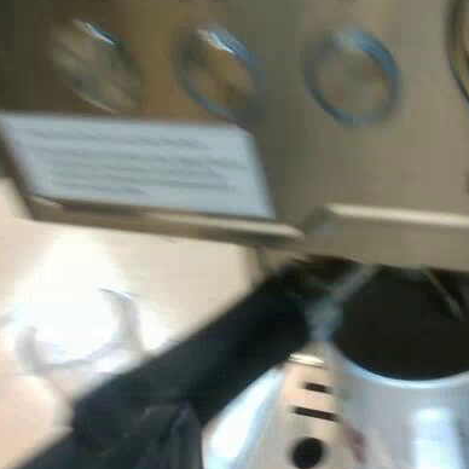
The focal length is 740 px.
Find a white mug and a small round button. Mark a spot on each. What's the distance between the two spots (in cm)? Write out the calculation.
White mug: pixel (411, 432), depth: about 26.8 cm
Small round button: pixel (352, 73), depth: about 15.3 cm
Difference across the image: about 10.1 cm
Depth difference = 26.8 - 15.3 = 11.5 cm
Total distance = sqrt(difference across the image^2 + depth difference^2) = sqrt(10.1^2 + 11.5^2) = 15.3 cm
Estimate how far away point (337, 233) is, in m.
0.185
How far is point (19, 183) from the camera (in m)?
0.208
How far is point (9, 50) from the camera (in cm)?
17.6
